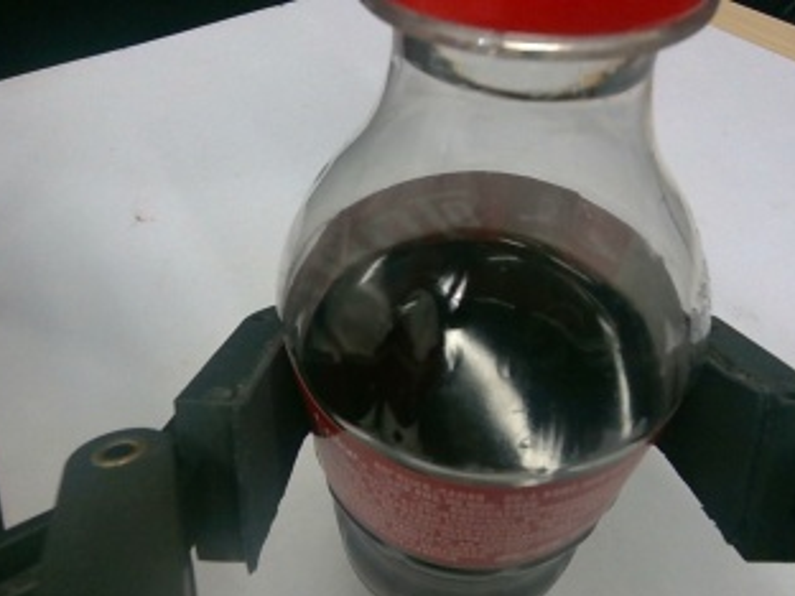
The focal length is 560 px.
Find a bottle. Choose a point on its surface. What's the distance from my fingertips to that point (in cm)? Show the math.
Where the fingertips would meet: at (468, 337), depth ≈ 11.2 cm
Bottle: at (495, 304), depth ≈ 7.1 cm
Forward = object depth − fingertip depth = 7.1 − 11.2 = -4.1 cm
Right of the fingertips ≈ 0.0 cm
Down from the fingertips ≈ -0.7 cm
Straight-line distance = √(forward² + right² + down²) = √((-4.1)² + 0.0² + (-0.7)²) = 4.2 cm
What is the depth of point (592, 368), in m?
0.073
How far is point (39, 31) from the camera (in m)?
0.566
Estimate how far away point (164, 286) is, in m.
0.259
